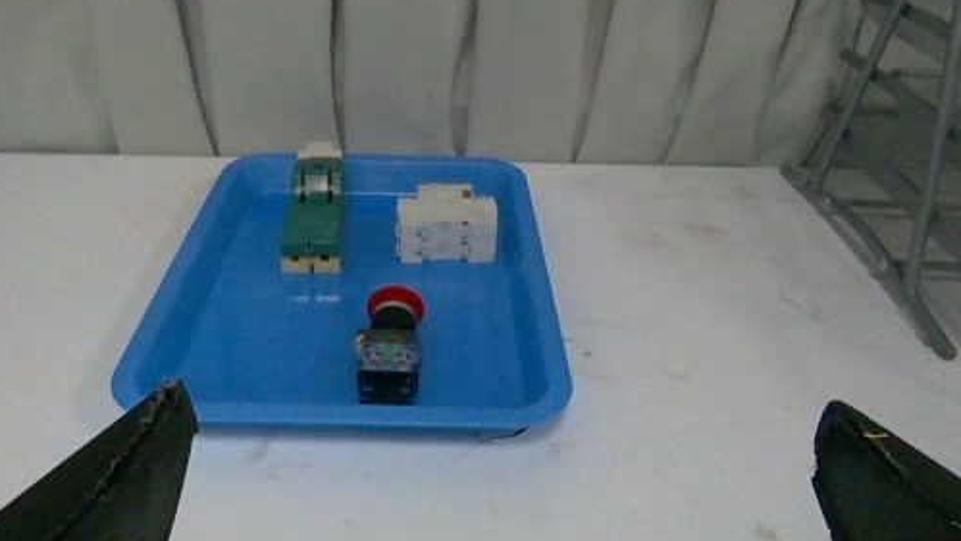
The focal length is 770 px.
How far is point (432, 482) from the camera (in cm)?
41.6
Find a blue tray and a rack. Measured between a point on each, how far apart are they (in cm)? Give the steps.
Blue tray: pixel (257, 337), depth ≈ 51.6 cm
Rack: pixel (936, 206), depth ≈ 53.9 cm
Offset in the image plane ≈ 48.4 cm
Depth offset = 53.9 - 51.6 = 2.3 cm
Total distance = √(offset in the image plane² + depth offset²) = √(48.4² + 2.3²) = 48.5 cm
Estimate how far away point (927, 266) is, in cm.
58.3
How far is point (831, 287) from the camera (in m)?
0.589
